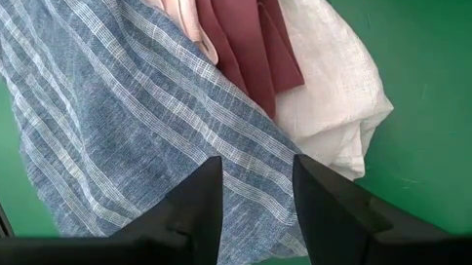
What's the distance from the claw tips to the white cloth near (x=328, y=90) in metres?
0.119 m.

